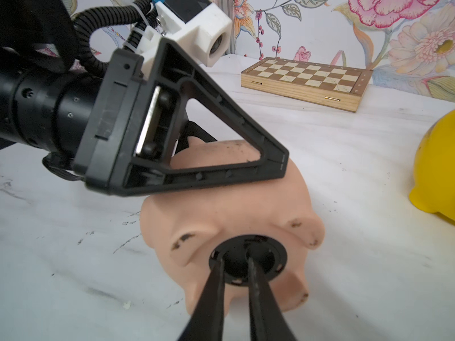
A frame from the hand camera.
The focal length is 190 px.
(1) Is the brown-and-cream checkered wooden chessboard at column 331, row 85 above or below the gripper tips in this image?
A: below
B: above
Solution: B
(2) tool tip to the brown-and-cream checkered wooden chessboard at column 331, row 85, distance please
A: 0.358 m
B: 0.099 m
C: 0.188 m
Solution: A
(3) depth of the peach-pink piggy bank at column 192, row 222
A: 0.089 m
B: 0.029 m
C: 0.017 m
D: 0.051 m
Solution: A
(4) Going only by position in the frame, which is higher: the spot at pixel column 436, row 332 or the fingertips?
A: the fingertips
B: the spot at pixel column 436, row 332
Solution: A
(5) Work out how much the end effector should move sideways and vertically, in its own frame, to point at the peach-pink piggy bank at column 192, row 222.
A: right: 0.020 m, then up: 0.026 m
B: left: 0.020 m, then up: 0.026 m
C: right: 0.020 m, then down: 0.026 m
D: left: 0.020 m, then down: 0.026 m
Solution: B
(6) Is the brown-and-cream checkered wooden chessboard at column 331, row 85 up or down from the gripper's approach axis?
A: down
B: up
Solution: B
